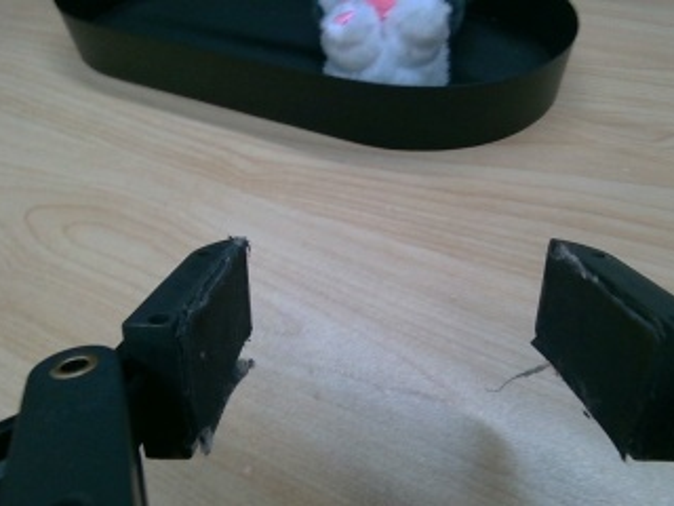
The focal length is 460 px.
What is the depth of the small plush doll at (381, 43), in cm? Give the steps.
Physical size ≈ 4.9 cm
Edge pixels: (323, 43), (447, 43)
Size in the image = 447 − 323 = 124 px
Depth = focal length × physical size ÷ size in the image = 460 × 4.9 ÷ 124 = 18.2 cm
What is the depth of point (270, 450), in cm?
11.6
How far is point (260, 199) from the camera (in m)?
0.180
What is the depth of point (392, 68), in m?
0.181
